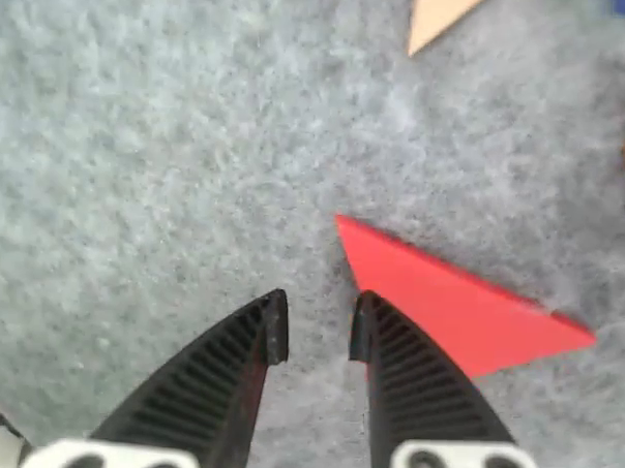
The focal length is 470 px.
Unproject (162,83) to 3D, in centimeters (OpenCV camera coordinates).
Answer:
(-3.9, -4.0, 12.4)

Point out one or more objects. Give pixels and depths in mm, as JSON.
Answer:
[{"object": "small tan wooden triangle", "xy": [444, 4], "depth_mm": 109}, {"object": "red triangle", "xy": [454, 305], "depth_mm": 148}]

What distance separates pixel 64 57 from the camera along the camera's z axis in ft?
0.396

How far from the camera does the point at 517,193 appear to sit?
13.9cm

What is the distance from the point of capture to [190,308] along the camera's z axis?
0.154 m

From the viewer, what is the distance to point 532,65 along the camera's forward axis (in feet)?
0.403

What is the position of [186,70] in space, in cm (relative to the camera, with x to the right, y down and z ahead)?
(-3.3, -4.3, 12.2)

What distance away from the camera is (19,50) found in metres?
0.120

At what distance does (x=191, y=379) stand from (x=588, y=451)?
0.584 feet

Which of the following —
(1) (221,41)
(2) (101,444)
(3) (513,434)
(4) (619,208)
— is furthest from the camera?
(3) (513,434)

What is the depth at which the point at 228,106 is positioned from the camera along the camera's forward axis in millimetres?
126

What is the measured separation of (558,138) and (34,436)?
0.207 m

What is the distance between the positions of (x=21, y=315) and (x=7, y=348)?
1.5 centimetres

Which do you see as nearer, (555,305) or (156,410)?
(156,410)

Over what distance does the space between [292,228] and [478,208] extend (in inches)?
2.24

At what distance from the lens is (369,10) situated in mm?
117

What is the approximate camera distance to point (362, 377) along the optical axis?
0.169m

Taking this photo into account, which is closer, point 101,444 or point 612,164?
point 101,444
